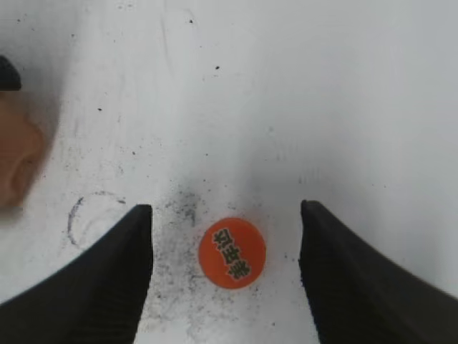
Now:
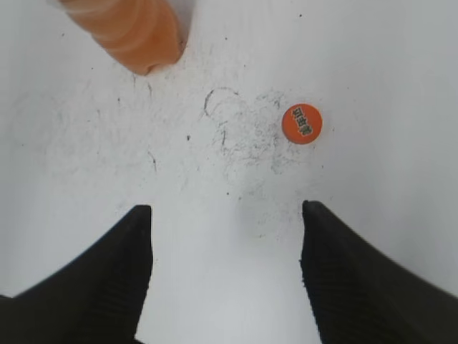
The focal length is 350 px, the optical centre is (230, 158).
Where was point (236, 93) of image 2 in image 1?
[121, 201]
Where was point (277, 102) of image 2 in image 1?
[190, 212]
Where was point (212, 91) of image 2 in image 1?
[80, 200]
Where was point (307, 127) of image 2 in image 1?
[241, 264]
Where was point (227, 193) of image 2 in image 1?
out of view
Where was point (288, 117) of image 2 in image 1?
[209, 247]
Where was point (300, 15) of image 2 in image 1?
[217, 68]
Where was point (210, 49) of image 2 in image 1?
[74, 129]
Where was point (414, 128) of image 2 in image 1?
[415, 247]
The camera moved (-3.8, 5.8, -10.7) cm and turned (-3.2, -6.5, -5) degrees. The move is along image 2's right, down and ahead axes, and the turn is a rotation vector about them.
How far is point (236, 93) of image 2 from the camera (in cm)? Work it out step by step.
Same point in image 1: (121, 201)
Lens distortion: small
Without the rotation = (121, 201) rotated by (3.2, 6.5, 5) degrees = (161, 173)
Disparity in y = 173 - 93 = 80 px
Pixels from centre = 173 - 158 = 15 px
Depth = (focal length × move down - pixels from centre × move ahead) / disparity = (350 × 5.8 - 15 × (-10.7)) / 80 = (2030 - (-160.5)) / 80 = 2190.5 / 80 = 27.4 cm
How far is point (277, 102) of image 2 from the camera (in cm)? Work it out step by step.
Same point in image 1: (190, 212)
Lens distortion: small
Without the rotation = (190, 212) rotated by (3.2, 6.5, 5) degrees = (226, 190)
Disparity in y = 190 - 102 = 88 px
Pixels from centre = 190 - 158 = 32 px
Depth = (focal length × move down - pixels from centre × move ahead) / disparity = (350 × 5.8 - 32 × (-10.7)) / 88 = (2030 - (-342.4)) / 88 = 2372.4 / 88 = 27.0 cm
